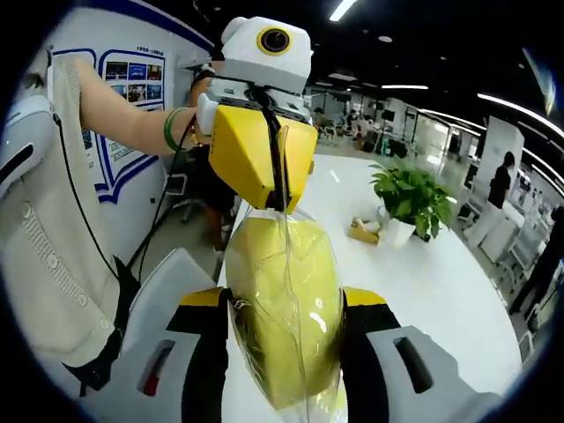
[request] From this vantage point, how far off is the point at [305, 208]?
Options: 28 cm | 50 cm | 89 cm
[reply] 89 cm
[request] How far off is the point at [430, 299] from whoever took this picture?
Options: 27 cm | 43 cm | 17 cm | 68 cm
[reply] 43 cm
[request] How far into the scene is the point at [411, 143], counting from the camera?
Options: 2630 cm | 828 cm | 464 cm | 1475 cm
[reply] 464 cm
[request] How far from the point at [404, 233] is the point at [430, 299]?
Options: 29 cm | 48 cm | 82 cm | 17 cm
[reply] 29 cm
